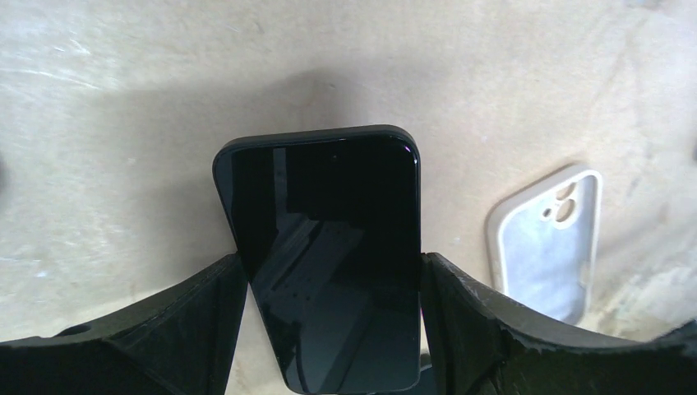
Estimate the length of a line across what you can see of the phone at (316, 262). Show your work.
Actual size ≈ 6.8 cm
Endpoints: (244, 268), (419, 255)
Apparent size = √((419 − 244)² + (268 − 255)²) = 175 px
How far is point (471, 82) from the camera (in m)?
0.156
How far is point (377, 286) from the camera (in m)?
0.144
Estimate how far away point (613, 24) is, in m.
0.173
